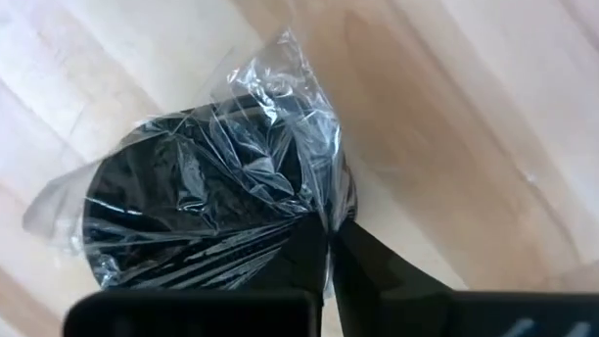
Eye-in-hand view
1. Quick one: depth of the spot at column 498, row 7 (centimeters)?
about 8.1 cm
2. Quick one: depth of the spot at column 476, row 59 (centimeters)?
about 8.6 cm
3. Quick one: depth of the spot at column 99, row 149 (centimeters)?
about 12.3 cm
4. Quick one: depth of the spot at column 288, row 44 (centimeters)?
about 9.3 cm
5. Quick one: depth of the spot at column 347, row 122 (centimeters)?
about 10.0 cm
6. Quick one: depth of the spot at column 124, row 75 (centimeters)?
about 10.8 cm
